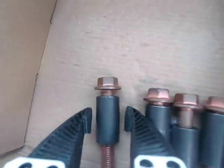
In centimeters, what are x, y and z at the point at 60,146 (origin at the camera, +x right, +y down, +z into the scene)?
(-2.6, 3.4, 8.5)

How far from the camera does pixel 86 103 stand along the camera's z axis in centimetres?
15.3

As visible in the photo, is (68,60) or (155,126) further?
(68,60)

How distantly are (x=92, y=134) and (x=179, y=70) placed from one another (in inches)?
3.82

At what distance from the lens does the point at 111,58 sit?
0.151 meters

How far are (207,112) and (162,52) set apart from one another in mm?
60

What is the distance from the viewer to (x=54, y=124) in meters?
0.158

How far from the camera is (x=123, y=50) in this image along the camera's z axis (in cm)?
15.0

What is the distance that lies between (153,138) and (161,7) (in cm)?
11.6

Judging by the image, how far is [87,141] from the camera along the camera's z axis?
149 millimetres

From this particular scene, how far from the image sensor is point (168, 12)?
0.144 metres

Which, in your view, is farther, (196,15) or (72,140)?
(196,15)

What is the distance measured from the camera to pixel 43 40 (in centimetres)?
16.5

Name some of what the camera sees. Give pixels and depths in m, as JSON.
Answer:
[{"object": "sleeve", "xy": [107, 124], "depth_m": 0.125}]

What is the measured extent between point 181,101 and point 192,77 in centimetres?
3.1

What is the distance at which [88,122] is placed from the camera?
11.5cm

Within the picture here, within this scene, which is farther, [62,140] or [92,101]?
[92,101]

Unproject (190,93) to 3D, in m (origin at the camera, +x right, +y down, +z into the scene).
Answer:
(0.068, 0.010, 0.134)
